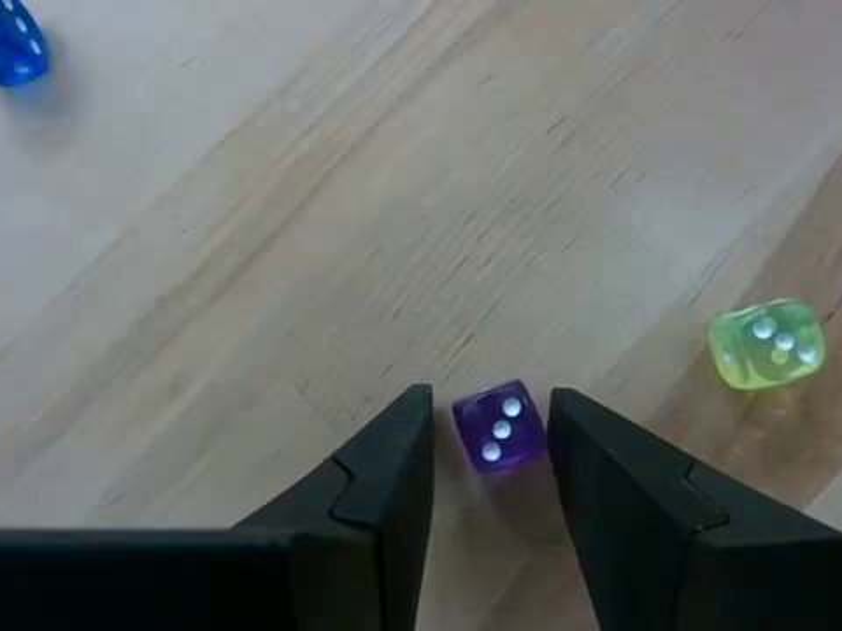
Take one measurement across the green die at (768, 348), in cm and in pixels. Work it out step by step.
Real size ≈ 1.4 cm
Opposite edges: (757, 304), (778, 385)
Size in the image = √((778 - 757)² + (385 - 304)²) = 84 px
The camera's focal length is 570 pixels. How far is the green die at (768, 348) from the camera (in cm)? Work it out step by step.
Distance from the camera = focal length × real size / size in the image = 570 × 1.4 / 84 = 9.5 cm
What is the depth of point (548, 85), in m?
0.11
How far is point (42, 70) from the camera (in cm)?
11.1
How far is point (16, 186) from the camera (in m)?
0.11
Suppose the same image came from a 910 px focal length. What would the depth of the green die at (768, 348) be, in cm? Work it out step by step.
Distance from the camera = focal length × real size / size in the image = 910 × 1.4 / 84 = 15.2 cm
